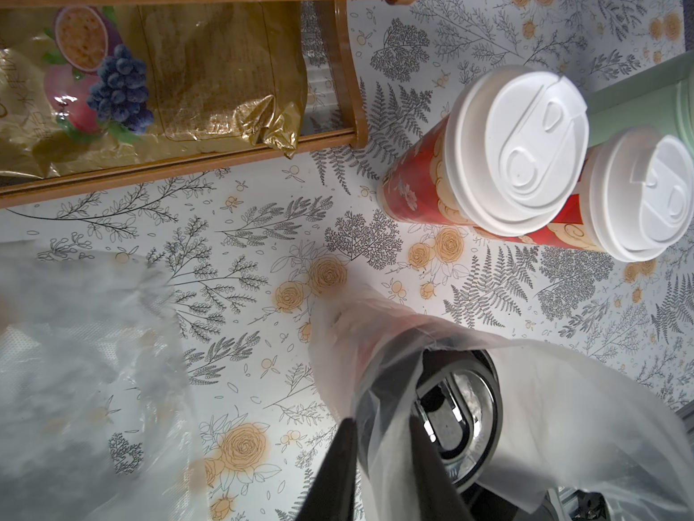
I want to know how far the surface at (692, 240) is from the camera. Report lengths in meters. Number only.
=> 0.461
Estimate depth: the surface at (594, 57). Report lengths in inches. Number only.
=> 15.2
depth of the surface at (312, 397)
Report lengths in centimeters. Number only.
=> 31.7
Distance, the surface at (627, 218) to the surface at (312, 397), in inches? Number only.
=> 11.8
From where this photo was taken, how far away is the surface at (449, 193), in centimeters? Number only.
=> 17.7
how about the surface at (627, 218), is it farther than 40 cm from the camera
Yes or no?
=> No
